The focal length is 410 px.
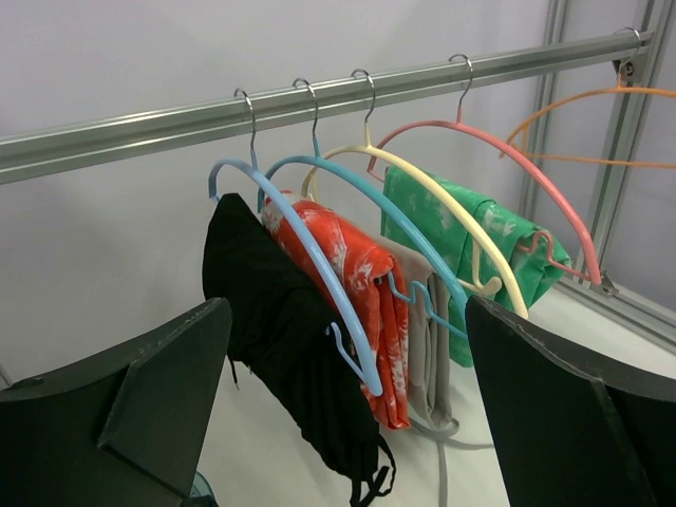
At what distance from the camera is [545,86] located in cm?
94.9

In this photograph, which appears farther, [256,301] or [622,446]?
[256,301]

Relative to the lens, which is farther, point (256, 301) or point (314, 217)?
point (314, 217)

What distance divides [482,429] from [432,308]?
28.8 cm

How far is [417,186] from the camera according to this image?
0.589 meters

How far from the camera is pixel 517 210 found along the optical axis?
1.117m

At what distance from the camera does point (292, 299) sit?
38.3 centimetres

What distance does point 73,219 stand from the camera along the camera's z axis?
640 mm

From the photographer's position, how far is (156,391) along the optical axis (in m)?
0.095

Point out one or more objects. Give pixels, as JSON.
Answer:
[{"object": "hanger", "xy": [620, 90]}]

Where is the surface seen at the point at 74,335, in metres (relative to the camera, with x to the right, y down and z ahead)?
(-0.475, 0.143, 0.721)

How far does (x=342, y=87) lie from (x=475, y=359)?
339 millimetres

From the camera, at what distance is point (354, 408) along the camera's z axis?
1.374 feet

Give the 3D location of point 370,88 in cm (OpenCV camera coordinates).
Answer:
(2.7, -17.0, 42.1)

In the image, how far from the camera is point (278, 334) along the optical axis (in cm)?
41.3

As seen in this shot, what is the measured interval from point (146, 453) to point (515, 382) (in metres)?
0.089

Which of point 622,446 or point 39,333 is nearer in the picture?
point 622,446

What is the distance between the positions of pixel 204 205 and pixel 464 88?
47.3cm
